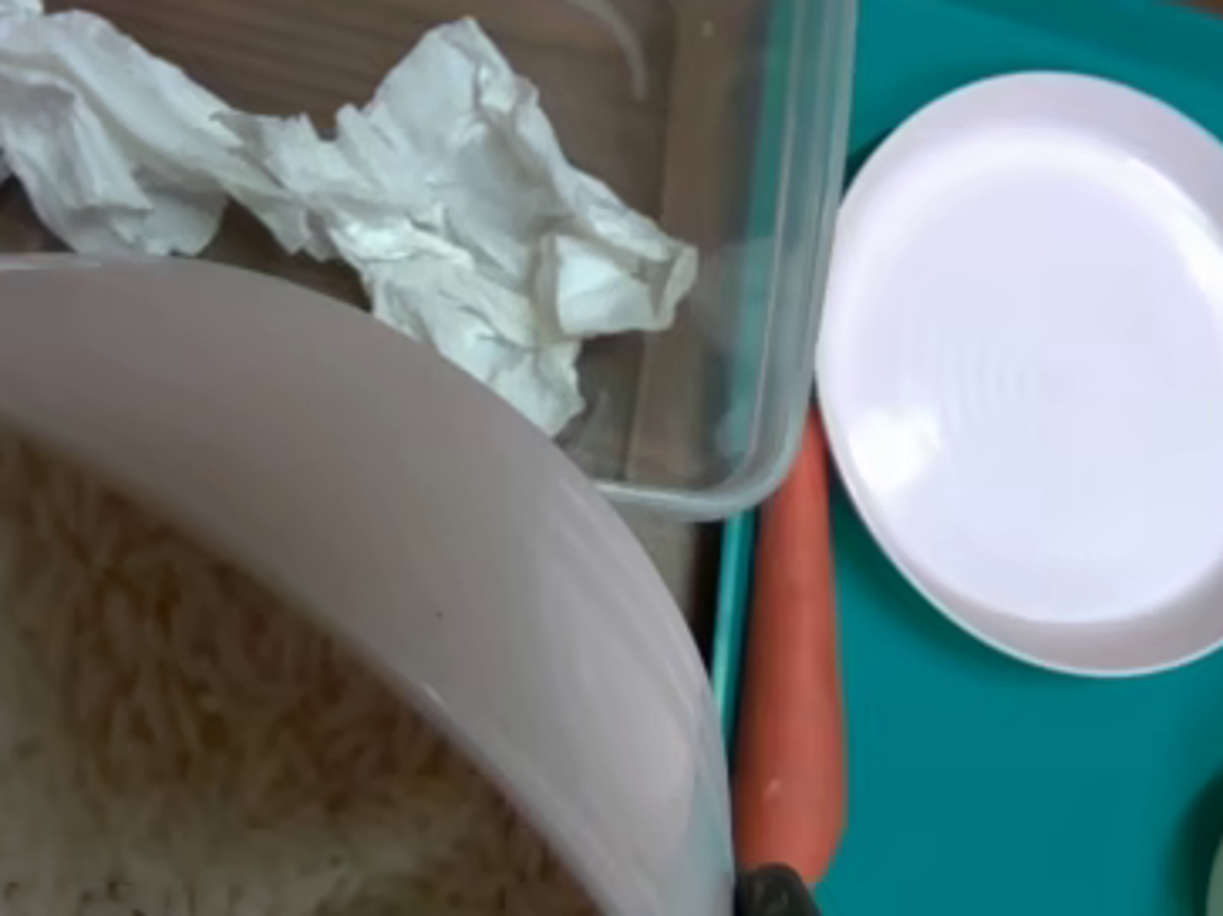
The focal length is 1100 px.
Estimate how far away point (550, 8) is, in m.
0.316
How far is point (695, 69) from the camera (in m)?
0.328
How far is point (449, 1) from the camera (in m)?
0.307
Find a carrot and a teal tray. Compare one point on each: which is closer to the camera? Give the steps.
Carrot: at (793, 749), depth ~ 28.0 cm
Teal tray: at (1046, 789), depth ~ 33.3 cm
Compare the depths: 28.0 < 33.3
Closer to the camera: carrot
